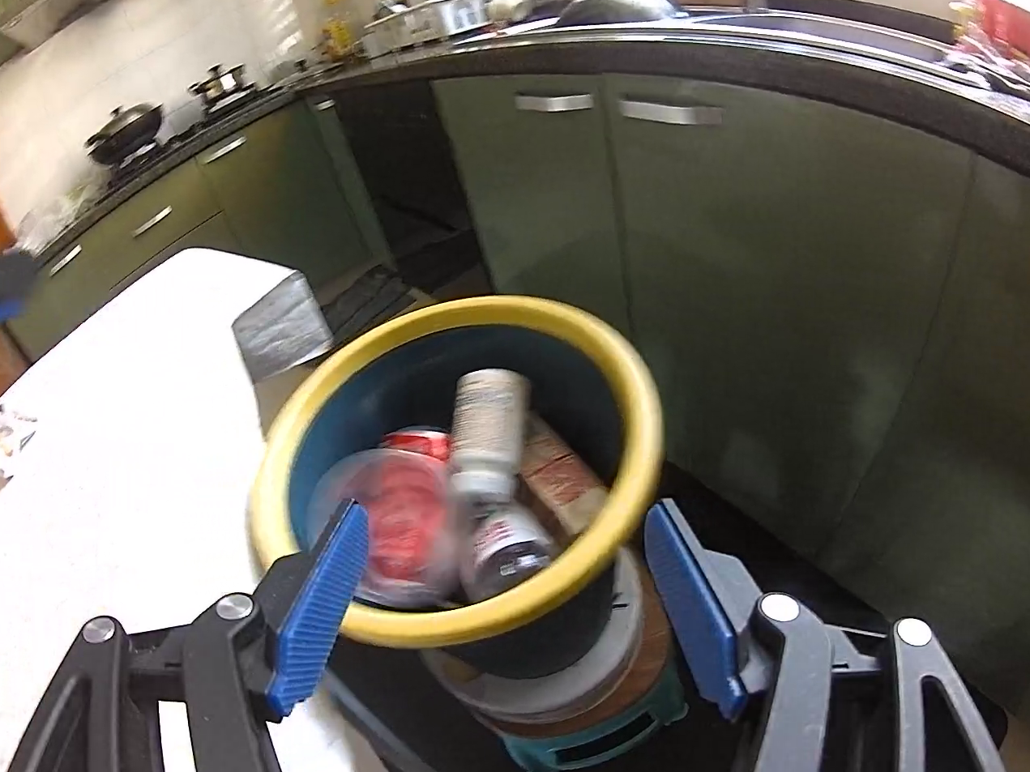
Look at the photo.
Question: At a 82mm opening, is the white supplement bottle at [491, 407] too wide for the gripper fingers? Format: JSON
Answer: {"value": false}

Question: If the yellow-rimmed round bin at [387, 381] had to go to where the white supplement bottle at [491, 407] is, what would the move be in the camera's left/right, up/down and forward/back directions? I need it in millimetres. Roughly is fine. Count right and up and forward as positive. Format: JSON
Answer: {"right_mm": 76, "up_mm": -17, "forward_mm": -26}

